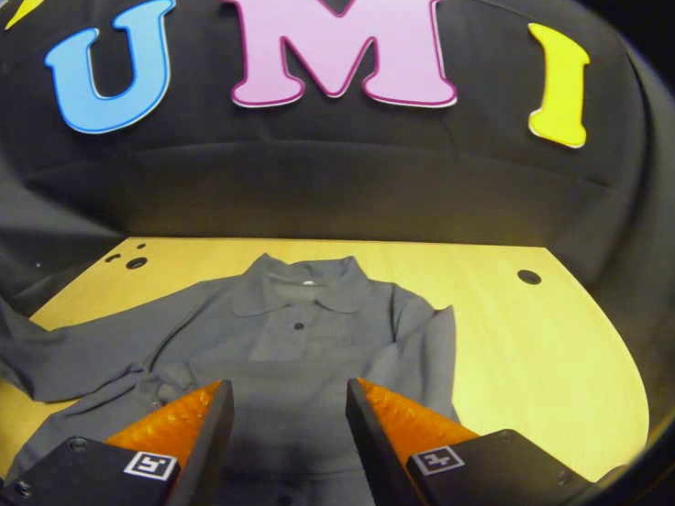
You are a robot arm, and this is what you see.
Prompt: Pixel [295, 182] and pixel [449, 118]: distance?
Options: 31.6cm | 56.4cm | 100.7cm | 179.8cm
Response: 31.6cm

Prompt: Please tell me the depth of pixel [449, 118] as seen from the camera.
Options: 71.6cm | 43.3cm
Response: 43.3cm

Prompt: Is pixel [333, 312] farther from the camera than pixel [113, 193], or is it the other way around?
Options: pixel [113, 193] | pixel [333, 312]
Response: pixel [113, 193]

